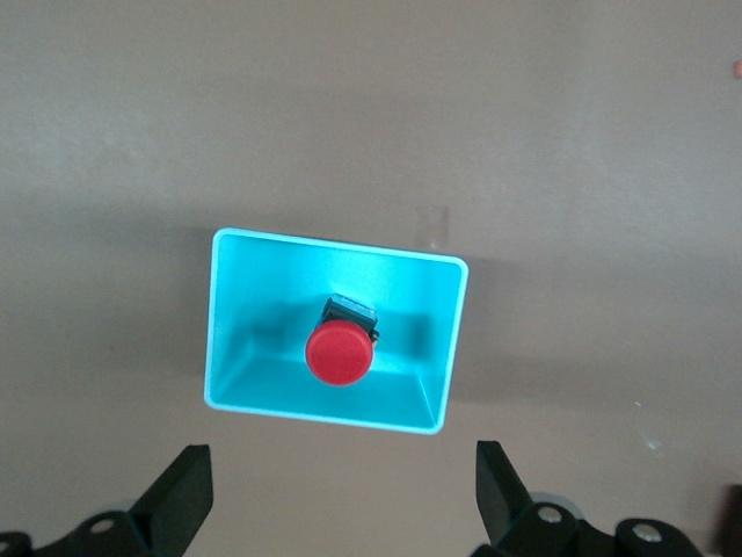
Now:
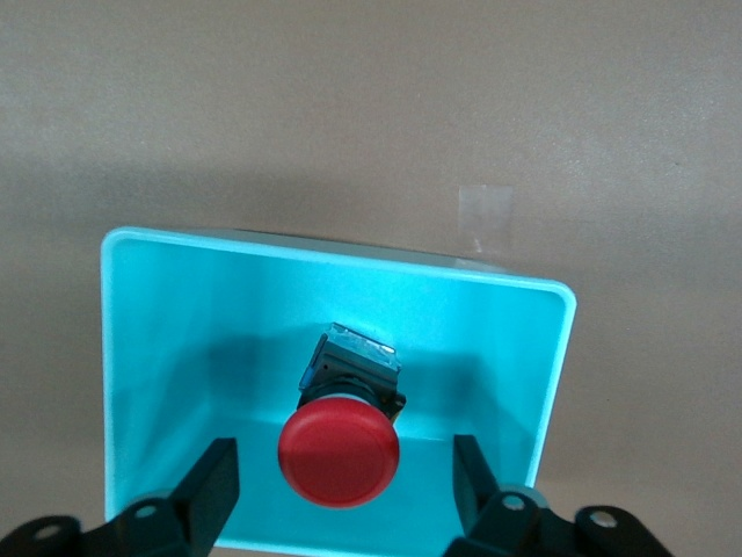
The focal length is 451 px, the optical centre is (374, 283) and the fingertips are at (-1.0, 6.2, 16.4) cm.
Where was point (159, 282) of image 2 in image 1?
[235, 261]
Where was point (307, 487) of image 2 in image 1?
[321, 371]
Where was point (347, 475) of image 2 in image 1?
[344, 364]
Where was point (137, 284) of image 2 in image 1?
[227, 261]
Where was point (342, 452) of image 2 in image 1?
[341, 351]
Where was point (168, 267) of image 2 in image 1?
[241, 253]
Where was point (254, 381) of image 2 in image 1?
[282, 333]
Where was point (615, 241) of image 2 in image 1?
[514, 242]
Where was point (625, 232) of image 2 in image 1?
[520, 236]
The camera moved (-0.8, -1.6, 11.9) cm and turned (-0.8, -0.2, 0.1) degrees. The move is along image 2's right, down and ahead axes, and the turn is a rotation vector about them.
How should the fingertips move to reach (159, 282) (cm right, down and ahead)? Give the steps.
Same point in image 1: (235, 261)
Lens distortion: small
Corrected for the turn = (235, 261) rotated by (0.8, 0.2, -0.1) degrees = (237, 255)
Shift in x = 237 - 159 = 78 px
Pixels from centre = 237 - 374 = -137 px
Depth = (focal length × move right - pixels from centre × move ahead) / shift = (451 × (-0.8) - (-137) × 11.9) / 78 = (-360.8 - (-1630.3)) / 78 = 1269.5 / 78 = 16.3 cm
Right of the camera = (x - centre x) × depth / focal length = (159 - 374) × 16.3 / 451 = -7.8 cm
Down from the camera = (y - centre y) × depth / focal length = (282 - 283) × 16.3 / 451 = 0.0 cm
Offset = (right, down, depth) - fingertips = (-7.8, 0.0, 16.3) - (-1.0, 6.2, 16.4) = (-6.8, -6.2, -0.1) cm
Is that point where the fingertips would close? no
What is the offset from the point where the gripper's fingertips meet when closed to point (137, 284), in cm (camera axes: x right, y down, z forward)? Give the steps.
Same point in image 1: (227, 261)
Lens distortion: small
Corrected for the turn = (227, 261) rotated by (0.8, 0.2, -0.1) degrees = (229, 255)
Shift in x = 229 - 137 = 92 px
Pixels from centre = 229 - 374 = -145 px
Depth = (focal length × move right - pixels from centre × move ahead) / shift = (451 × (-0.8) - (-145) × 11.9) / 92 = (-360.8 - (-1725.5)) / 92 = 1364.7 / 92 = 14.8 cm
Right of the camera = (x - centre x) × depth / focal length = (137 - 374) × 14.8 / 451 = -7.8 cm
Down from the camera = (y - centre y) × depth / focal length = (284 - 283) × 14.8 / 451 = 0.0 cm
Offset = (right, down, depth) - fingertips = (-7.8, 0.0, 14.8) - (-1.0, 6.2, 16.4) = (-6.8, -6.2, -1.6) cm
Is that point where the fingertips would close? no
